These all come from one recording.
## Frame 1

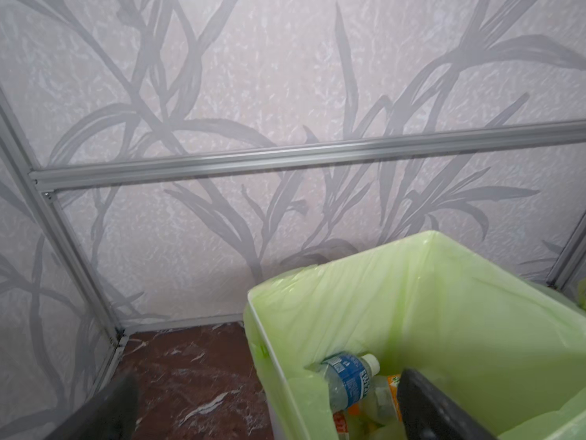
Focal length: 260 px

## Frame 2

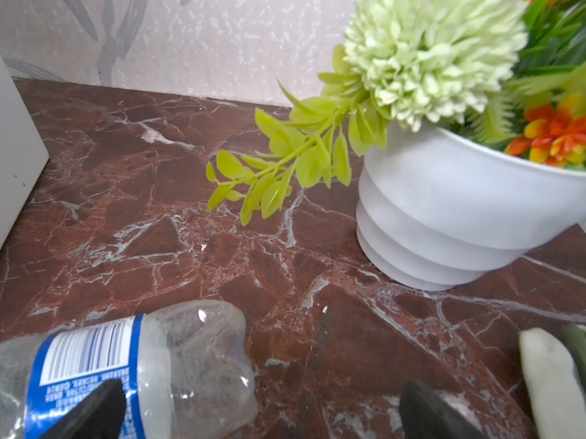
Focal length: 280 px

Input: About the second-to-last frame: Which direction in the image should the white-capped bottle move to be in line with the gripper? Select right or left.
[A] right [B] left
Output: B
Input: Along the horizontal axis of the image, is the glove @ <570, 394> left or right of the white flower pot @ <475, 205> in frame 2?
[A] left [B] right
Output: B
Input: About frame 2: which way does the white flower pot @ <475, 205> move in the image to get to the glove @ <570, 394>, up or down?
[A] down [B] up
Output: A
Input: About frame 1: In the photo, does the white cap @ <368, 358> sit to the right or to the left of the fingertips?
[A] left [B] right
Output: B
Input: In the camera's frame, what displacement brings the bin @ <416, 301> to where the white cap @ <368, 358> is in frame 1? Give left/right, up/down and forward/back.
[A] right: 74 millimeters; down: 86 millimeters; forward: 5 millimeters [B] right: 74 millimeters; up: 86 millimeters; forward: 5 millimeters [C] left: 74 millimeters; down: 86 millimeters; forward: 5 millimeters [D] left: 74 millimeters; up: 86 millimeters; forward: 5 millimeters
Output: C
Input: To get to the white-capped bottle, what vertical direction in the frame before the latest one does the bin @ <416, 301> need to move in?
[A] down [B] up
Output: A
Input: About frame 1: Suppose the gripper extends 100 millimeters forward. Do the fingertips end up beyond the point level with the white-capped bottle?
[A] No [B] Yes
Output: A
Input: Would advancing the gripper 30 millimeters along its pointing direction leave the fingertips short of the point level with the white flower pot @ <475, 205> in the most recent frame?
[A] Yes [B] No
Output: A
